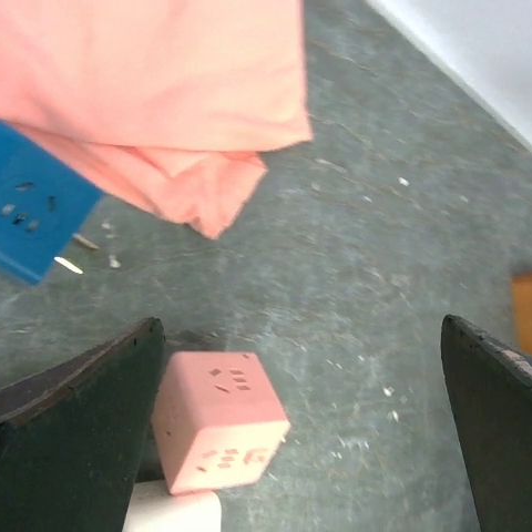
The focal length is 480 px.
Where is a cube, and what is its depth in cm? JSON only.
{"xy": [218, 416], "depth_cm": 26.0}
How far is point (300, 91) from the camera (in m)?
0.38
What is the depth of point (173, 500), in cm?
26.7
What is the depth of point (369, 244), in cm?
44.0
